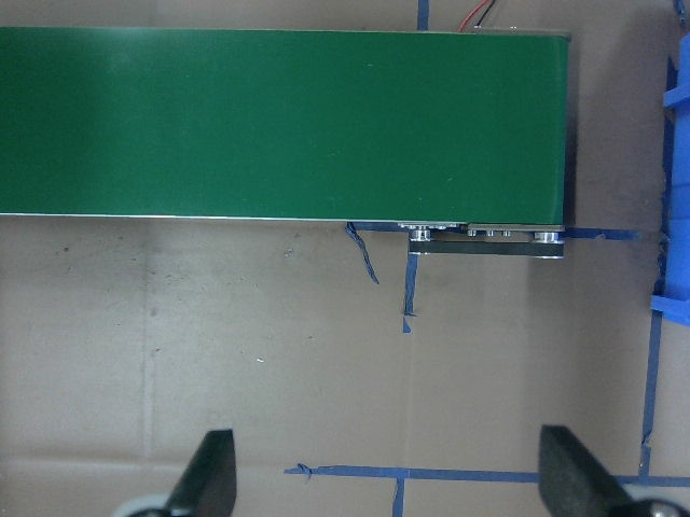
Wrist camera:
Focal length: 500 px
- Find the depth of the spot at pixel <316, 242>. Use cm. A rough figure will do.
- 48 centimeters
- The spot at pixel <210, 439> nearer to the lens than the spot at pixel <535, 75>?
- yep
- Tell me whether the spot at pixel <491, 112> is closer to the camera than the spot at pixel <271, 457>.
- yep
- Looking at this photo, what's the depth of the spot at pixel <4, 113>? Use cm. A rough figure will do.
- 40 centimeters
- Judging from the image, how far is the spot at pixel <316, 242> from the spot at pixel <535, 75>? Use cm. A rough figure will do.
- 24 centimeters
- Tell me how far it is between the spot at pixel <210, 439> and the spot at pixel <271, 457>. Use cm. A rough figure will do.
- 38 centimeters
